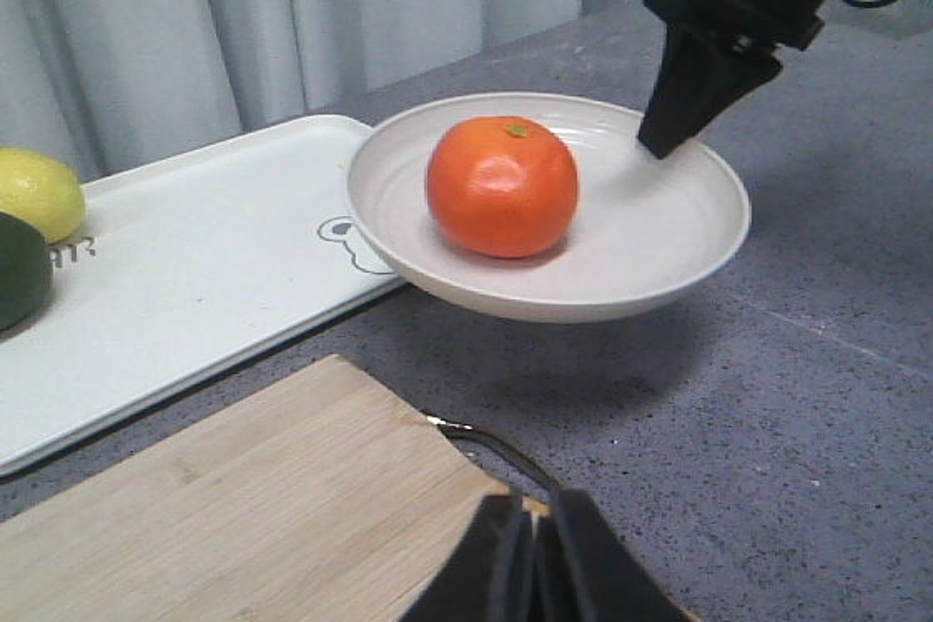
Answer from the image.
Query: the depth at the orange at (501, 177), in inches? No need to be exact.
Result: ~14 in.
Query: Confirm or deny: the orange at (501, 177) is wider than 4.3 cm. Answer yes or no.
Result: Yes.
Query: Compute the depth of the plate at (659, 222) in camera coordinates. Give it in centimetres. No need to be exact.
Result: ~43 cm.
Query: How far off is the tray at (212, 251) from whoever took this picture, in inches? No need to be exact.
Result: ~21 in.
